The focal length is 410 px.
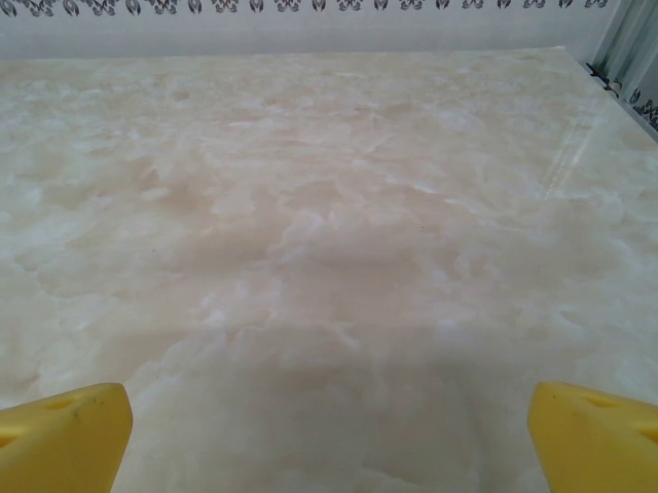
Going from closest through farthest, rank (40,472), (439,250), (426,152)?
(40,472) < (439,250) < (426,152)

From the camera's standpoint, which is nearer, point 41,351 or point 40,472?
point 40,472

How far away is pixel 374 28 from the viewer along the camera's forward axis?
0.40 metres

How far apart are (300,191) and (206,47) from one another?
253 mm

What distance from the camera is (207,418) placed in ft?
0.55

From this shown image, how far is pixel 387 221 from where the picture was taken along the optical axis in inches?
9.62

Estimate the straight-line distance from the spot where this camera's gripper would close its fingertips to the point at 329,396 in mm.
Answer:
85

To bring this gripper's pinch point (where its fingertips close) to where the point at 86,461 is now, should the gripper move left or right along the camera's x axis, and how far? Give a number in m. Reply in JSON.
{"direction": "left", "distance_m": 0.048}

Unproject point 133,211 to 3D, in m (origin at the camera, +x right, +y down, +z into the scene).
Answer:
(-0.123, -0.025, 0.253)

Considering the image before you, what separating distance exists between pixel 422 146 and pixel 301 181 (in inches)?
3.76

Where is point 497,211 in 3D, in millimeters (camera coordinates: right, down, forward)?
(104, -25, 250)

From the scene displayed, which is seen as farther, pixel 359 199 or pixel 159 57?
pixel 159 57

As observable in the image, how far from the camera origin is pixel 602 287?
0.21 metres

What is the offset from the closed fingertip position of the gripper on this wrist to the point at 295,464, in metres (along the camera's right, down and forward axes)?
(-0.014, 0.048, 0.062)

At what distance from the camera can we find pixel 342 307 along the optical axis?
204 millimetres

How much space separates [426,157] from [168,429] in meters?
0.23

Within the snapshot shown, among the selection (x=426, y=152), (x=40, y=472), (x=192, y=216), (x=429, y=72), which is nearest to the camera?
(x=40, y=472)

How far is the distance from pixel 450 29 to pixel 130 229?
362mm

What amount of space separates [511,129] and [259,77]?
0.735ft

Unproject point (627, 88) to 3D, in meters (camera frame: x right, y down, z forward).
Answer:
(0.303, -0.165, 0.406)

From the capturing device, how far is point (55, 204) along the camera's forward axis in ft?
0.85

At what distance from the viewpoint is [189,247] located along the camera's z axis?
0.762 ft

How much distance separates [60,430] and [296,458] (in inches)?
4.15

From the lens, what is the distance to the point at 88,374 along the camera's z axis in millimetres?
181

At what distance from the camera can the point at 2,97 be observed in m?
0.35

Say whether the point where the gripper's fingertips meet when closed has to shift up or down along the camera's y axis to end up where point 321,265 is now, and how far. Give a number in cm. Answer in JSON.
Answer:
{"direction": "up", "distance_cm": 2.7}

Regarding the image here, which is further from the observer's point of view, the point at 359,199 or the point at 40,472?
the point at 359,199
